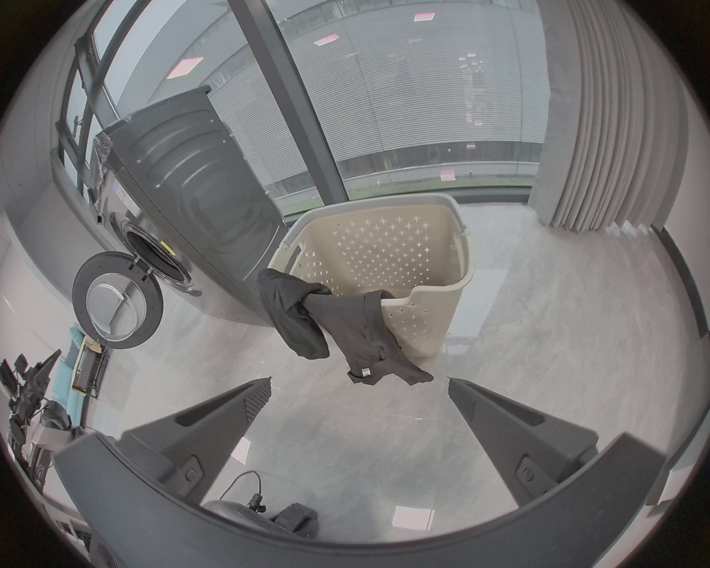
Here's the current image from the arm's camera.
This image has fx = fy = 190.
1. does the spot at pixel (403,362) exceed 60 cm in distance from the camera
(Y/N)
N.
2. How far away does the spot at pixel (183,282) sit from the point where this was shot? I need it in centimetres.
59.4 cm.
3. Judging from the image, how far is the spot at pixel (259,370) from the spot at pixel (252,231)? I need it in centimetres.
50.9 cm.
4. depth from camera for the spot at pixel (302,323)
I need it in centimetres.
35.1 cm.
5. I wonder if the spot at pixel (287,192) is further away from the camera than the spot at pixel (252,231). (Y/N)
Y.
